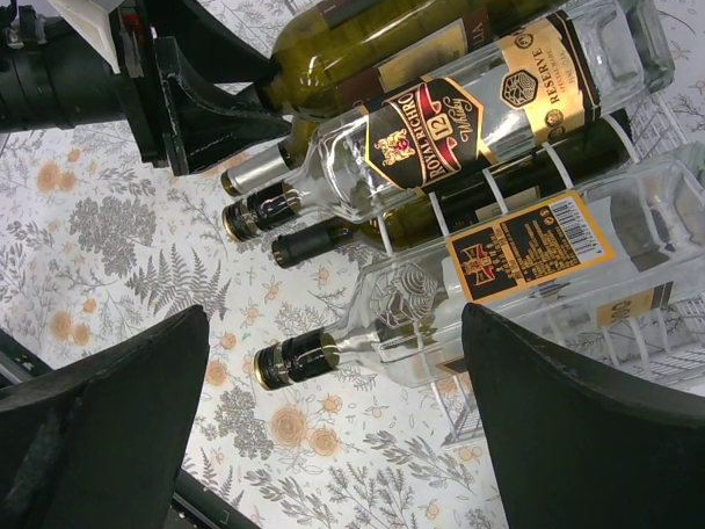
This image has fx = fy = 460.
closest to end effector among the black label @ (424, 125) and the wine bottle @ (338, 58)	the black label
the rack @ (664, 339) left-right relation to gripper	right
the rack @ (664, 339) forward offset from fingertips along the tool axis	10.1 centimetres
